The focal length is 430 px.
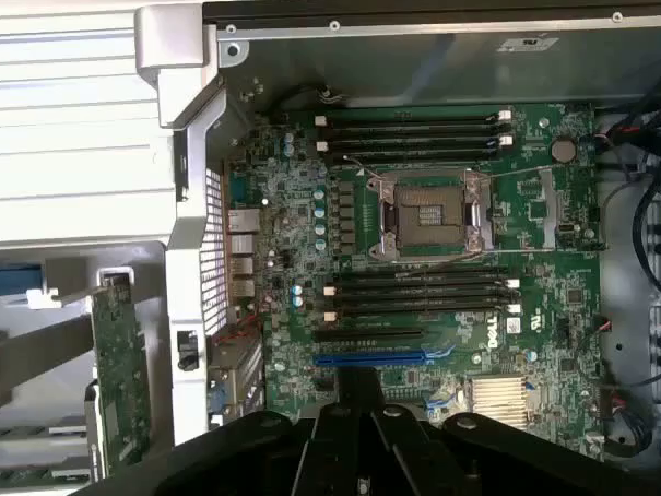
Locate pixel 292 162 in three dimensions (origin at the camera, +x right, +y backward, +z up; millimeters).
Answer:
(-32, -355, 71)

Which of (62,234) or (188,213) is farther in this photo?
(62,234)

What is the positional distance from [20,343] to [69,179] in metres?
0.165

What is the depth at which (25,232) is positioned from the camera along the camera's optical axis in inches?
14.77

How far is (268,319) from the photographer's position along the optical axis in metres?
0.357

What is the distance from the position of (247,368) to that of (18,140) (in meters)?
0.298

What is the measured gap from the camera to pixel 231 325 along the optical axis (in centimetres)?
32.3

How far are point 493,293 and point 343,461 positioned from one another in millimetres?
302

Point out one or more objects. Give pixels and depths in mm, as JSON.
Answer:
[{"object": "ram", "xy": [117, 368], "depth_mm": 315}]

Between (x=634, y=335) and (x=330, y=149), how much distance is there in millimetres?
297

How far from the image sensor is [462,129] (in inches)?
13.99

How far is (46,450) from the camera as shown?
36.8 cm

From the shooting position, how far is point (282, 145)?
0.355 meters

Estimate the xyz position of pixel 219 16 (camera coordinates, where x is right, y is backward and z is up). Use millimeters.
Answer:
(-53, -203, 111)

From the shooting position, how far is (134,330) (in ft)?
1.134

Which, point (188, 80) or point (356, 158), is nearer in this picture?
point (188, 80)

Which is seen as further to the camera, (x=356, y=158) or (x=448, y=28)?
(x=356, y=158)

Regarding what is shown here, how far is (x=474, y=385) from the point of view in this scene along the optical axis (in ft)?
1.166
